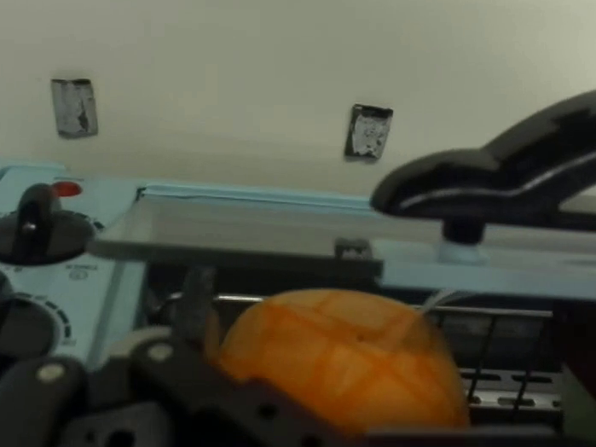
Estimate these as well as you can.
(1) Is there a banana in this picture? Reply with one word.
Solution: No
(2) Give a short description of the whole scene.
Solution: A light blue toaster oven with dark knobs and a black handle stands against a pale wall that has two small, dark-edged grey patches on it. A rounded orange item with a criss-cross pattern is in front of the oven's wire rack. Dark gripper parts are visible along the lower edge.
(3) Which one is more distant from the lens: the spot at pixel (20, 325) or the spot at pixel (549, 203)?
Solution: spot at pixel (20, 325)
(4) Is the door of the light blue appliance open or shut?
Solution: The door of the appliance is open.
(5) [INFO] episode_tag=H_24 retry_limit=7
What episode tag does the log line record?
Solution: The log line records the episode tag H_24.
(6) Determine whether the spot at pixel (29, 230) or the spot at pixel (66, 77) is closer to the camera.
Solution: spot at pixel (29, 230)
